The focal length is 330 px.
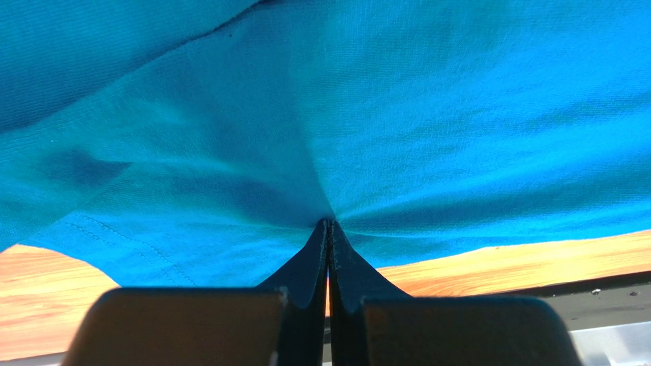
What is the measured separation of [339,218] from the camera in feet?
0.489

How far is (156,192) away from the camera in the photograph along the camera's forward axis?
0.416 ft

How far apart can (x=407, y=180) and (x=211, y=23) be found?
88mm

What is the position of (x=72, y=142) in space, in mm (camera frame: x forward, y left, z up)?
(105, 83, 14)

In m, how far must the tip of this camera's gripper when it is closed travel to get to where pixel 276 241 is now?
0.030

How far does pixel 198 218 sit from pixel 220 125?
5.3 cm

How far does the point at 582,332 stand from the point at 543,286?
16.7 centimetres

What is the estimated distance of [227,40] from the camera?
0.085 metres

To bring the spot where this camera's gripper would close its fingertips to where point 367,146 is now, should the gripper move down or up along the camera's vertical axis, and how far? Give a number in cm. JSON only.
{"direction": "up", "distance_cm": 3.3}

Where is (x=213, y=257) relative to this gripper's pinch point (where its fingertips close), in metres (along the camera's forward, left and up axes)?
(0.022, 0.060, -0.018)

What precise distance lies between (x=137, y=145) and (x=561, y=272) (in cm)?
26.5

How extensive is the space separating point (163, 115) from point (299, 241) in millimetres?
89

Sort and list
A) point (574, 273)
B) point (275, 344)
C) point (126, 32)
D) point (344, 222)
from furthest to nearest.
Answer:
1. point (574, 273)
2. point (344, 222)
3. point (126, 32)
4. point (275, 344)

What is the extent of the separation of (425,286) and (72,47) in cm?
22.4

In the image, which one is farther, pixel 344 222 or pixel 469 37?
pixel 344 222

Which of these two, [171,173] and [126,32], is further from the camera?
[171,173]

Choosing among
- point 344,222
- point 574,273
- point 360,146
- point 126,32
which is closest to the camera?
point 126,32

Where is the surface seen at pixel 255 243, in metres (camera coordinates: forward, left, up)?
(0.164, 0.037, -0.029)

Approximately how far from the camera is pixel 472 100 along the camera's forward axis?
0.105 metres

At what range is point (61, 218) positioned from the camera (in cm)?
13.7

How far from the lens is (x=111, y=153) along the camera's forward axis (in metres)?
0.110

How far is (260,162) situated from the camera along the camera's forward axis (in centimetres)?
12.0

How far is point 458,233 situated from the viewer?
16.0 centimetres

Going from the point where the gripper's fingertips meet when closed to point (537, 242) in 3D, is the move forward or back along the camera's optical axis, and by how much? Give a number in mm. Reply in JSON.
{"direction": "forward", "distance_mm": 29}

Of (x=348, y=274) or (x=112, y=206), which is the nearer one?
(x=348, y=274)

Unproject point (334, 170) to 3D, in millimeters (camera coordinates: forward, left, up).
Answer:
(126, -2, 6)

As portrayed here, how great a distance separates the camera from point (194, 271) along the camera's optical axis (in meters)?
0.181
